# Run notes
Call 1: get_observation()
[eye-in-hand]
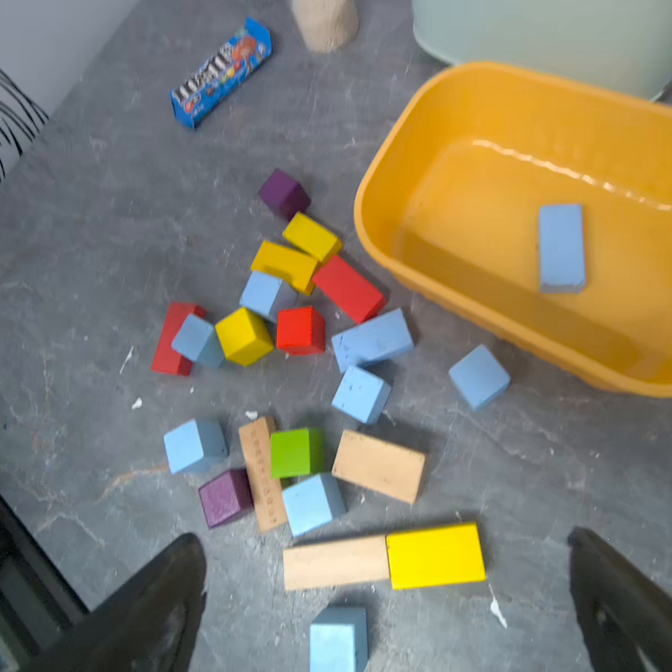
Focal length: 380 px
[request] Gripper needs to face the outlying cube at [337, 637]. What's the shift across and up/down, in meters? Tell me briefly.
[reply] Approximately 0.030 metres left and 0.169 metres down.
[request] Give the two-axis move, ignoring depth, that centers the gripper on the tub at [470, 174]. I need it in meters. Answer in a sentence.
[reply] Shift it 0.069 metres right and 0.059 metres up.
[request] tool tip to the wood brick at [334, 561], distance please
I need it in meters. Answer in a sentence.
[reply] The gap is 0.189 metres.
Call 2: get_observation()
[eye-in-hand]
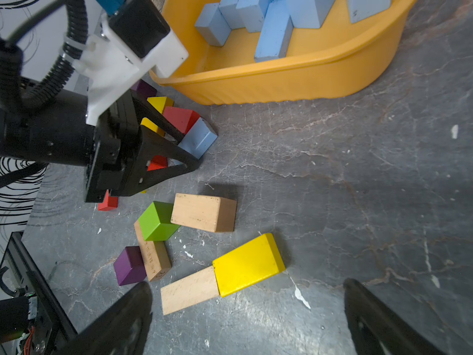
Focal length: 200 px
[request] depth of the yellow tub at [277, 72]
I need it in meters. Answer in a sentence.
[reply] I'd estimate 0.137 metres.
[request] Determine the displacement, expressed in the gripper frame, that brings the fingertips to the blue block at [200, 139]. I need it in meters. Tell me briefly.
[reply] 0.056 metres left, 0.022 metres up and 0.160 metres forward, gripper frame.
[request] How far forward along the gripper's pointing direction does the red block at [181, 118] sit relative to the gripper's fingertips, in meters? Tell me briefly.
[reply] Around 0.195 metres to go.
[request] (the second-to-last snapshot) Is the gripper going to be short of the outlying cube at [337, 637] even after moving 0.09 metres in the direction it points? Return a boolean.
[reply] False
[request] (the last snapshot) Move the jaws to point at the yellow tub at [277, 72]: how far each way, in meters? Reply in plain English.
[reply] 0.019 metres right and 0.087 metres up to line up with the yellow tub at [277, 72].
